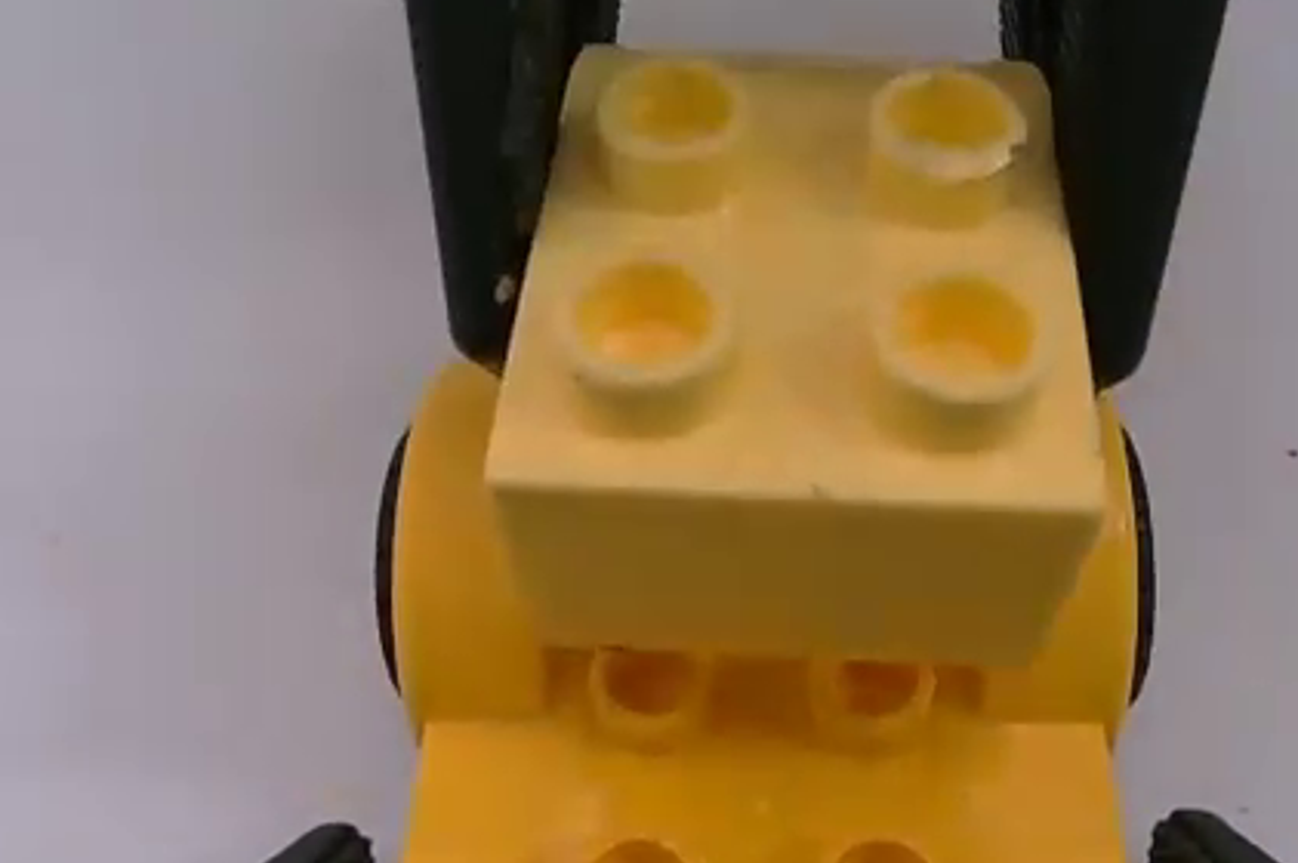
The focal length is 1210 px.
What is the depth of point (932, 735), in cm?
9.0
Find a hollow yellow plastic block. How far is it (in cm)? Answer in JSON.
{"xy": [796, 423], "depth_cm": 6.8}
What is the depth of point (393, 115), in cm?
16.8
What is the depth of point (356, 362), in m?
0.14
